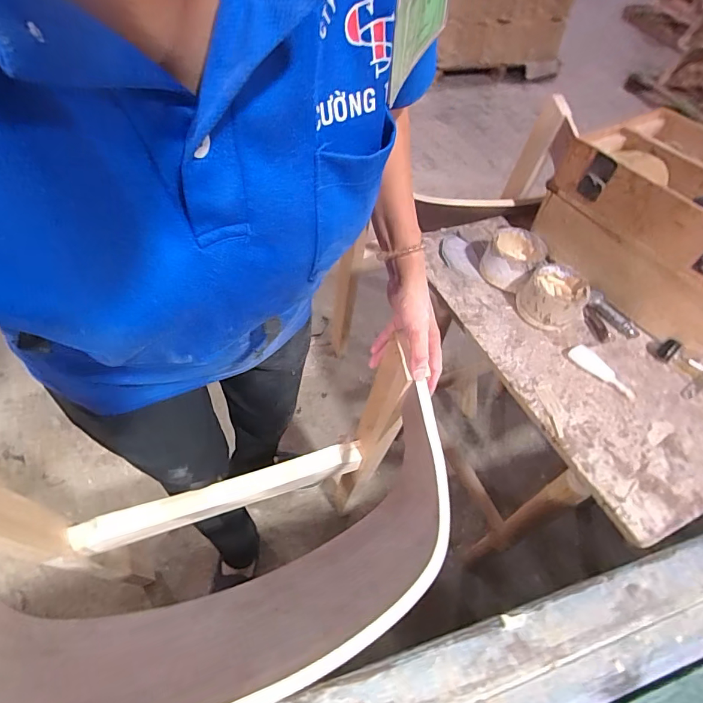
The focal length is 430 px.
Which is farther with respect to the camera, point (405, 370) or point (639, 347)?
point (639, 347)

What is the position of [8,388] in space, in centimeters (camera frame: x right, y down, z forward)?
(-95.0, 10.4, 119.4)

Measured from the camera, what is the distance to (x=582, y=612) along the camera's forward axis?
38.3 cm

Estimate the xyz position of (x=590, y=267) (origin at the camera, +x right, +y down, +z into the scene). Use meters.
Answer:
(0.367, -0.128, 0.661)

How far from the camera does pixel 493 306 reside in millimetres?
639

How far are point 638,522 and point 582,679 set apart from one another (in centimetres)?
17.6

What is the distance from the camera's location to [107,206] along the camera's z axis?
186 mm

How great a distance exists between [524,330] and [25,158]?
58.1 cm

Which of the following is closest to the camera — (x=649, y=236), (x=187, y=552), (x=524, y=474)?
(x=649, y=236)

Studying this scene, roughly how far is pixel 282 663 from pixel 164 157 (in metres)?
0.39

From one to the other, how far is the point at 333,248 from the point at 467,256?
0.47 meters

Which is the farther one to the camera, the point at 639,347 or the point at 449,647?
the point at 639,347

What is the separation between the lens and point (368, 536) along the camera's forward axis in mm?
486

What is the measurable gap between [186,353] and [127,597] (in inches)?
35.17

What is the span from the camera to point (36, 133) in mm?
153

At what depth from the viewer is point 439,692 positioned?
1.114ft

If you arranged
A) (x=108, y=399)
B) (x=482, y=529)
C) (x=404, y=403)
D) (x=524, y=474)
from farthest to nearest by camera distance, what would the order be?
(x=524, y=474), (x=482, y=529), (x=404, y=403), (x=108, y=399)

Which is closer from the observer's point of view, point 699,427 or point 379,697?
point 379,697

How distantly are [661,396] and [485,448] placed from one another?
677 millimetres

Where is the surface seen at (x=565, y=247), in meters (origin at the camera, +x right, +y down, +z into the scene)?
(0.339, -0.165, 0.683)

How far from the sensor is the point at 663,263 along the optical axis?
57.7cm

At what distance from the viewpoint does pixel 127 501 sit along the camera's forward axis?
106.4 centimetres

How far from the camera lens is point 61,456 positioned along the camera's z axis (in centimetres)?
110.7
